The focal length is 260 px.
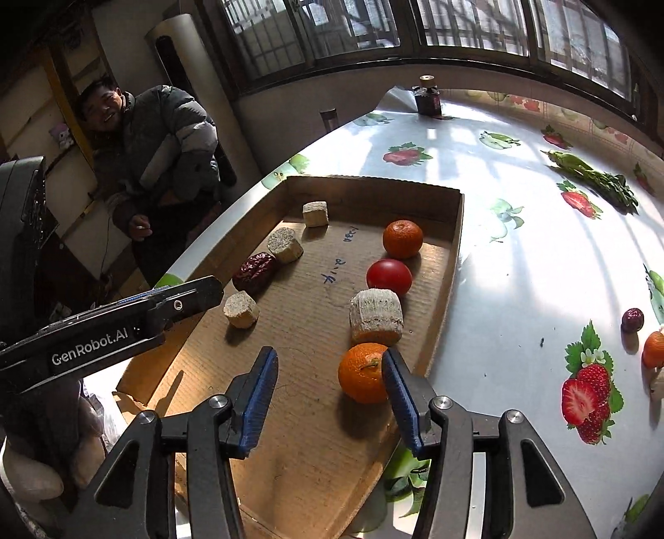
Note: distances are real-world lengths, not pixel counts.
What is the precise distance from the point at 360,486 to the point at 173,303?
13.6cm

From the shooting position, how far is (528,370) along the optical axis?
0.405 ft

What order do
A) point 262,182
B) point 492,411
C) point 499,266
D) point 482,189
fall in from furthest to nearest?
point 262,182, point 482,189, point 499,266, point 492,411

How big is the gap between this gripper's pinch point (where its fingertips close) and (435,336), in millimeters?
59

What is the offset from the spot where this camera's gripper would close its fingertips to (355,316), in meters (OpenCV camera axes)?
(0.016, -0.018, 0.026)

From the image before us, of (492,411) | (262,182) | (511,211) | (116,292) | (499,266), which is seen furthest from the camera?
(116,292)

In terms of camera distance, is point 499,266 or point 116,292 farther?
point 116,292

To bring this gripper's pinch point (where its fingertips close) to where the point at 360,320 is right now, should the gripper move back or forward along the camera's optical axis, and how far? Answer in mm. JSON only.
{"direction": "forward", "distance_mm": 21}

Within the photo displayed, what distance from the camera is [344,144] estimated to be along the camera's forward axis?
0.390 meters

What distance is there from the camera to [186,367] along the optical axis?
193 millimetres

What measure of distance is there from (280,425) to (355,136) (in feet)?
1.500

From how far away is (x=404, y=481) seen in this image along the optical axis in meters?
0.109

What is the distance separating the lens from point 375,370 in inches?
5.08

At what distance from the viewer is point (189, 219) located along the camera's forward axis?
89.1 cm

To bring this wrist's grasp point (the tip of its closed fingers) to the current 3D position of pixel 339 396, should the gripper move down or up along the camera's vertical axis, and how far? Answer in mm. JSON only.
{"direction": "down", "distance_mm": 33}

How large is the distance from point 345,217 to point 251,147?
1.949 metres

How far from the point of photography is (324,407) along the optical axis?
0.148 m

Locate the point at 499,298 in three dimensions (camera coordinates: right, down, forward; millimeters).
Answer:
(130, 9, 163)

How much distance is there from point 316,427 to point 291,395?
28mm

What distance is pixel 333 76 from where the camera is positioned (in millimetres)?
1042

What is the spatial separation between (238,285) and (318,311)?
3.00 inches

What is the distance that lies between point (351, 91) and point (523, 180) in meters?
1.241

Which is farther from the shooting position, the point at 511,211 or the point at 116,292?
the point at 116,292

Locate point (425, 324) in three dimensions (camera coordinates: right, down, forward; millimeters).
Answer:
(68, 27, 167)

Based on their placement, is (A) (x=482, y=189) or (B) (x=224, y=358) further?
(A) (x=482, y=189)

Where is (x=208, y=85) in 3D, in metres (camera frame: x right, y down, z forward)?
(-0.811, -1.365, 1.178)

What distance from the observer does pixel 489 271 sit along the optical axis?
17.9cm
